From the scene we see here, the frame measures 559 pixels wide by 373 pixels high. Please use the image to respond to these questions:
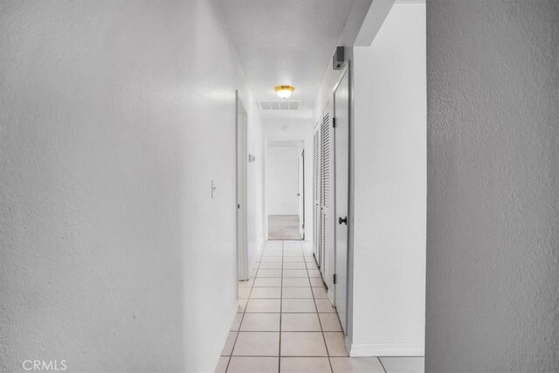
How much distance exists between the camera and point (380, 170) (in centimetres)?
225

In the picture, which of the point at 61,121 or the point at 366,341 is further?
the point at 366,341

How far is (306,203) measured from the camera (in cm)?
639

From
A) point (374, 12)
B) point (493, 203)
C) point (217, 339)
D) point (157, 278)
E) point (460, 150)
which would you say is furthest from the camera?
point (217, 339)

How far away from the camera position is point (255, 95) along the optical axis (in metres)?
4.77

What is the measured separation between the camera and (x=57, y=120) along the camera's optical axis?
2.19ft

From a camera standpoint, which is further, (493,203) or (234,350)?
(234,350)

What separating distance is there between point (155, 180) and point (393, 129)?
5.49 feet

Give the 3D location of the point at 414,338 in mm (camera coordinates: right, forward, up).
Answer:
(955, 2277, -1075)

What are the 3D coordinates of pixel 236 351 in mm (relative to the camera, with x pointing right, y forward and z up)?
(-310, 2305, -1182)

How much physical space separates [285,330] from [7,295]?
2341 millimetres

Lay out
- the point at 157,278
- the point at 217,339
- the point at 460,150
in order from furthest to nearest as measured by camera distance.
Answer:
the point at 217,339, the point at 157,278, the point at 460,150

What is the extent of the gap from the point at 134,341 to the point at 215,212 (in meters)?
1.19

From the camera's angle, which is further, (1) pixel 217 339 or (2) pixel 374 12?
(1) pixel 217 339

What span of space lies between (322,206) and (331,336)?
70.7 inches

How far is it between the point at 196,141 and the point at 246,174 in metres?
2.25

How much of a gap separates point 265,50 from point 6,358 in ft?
9.85

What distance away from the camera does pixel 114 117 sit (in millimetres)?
886

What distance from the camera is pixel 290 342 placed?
2.42m

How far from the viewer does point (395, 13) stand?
2.20 metres

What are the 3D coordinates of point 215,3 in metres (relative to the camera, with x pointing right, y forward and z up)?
(-0.43, 2.16, 1.23)

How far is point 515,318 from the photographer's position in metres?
0.61

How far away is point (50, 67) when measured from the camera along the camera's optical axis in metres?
0.65
